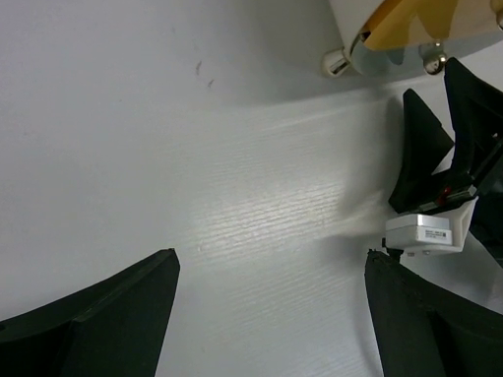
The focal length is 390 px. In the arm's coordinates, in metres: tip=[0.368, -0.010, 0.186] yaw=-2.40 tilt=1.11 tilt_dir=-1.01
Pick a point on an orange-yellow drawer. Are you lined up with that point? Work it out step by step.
Orange-yellow drawer: pixel (429, 9)
Going straight down, the gripper lands at: (203, 278)
Offset right in the image ≈ 0.120 m
Offset up in the image ≈ 0.168 m
Image right, in the arm's axes = (cos(yaw), sin(yaw)) = (cos(-2.40), sin(-2.40)) = (-0.737, -0.675)
Image up, in the arm's axes = (-sin(yaw), cos(yaw)) = (0.675, -0.737)
Move = offset right · image right + offset up · image up = 0.120 · (-0.737, -0.675) + 0.168 · (0.675, -0.737) = (0.025, -0.205) m
Goal = tip + move = (0.368, -0.010) + (0.025, -0.205) = (0.393, -0.215) m
Length of the move = √(0.025² + (-0.205)²) = 0.207 m
Lined up (within 0.02 m)? 0.207 ≥ 0.02, so no
